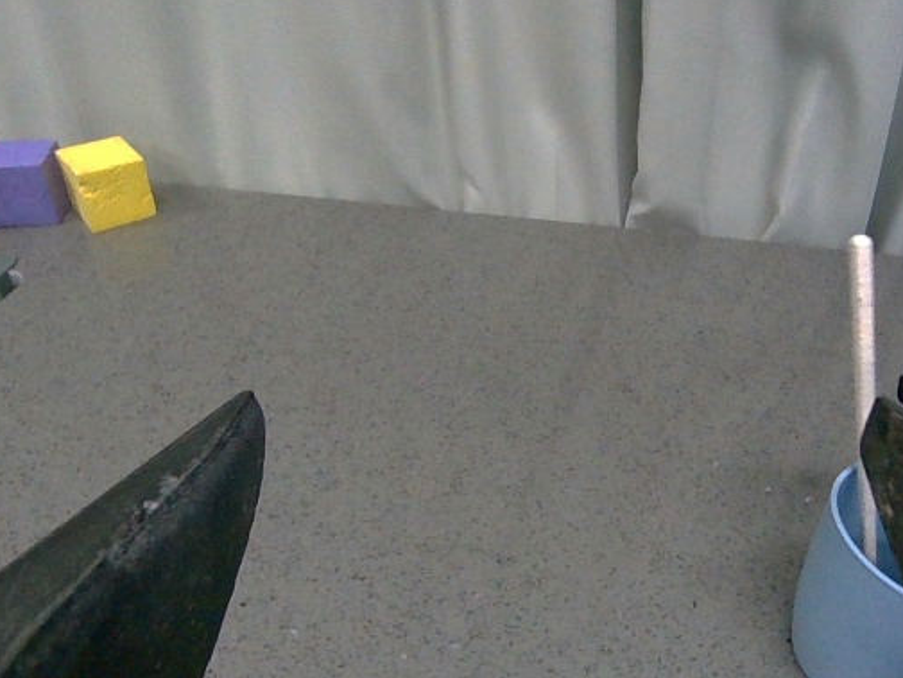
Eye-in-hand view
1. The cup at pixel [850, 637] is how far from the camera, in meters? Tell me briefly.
Close to 0.299 m.
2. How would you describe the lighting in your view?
Dim and fairly even
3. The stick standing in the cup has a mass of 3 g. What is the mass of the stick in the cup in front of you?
The stick has a mass of 3 g.
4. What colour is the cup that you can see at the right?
Light blue
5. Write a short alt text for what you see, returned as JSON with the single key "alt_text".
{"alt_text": "A speckled tabletop in front of a pale curtain, with two blocks at the far left and a cup holding a stick at the right, seen past dark gripper fingers."}
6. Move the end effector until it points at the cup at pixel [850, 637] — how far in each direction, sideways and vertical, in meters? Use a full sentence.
Move 0.141 m to the right and 0.210 m down to align with the cup at pixel [850, 637].
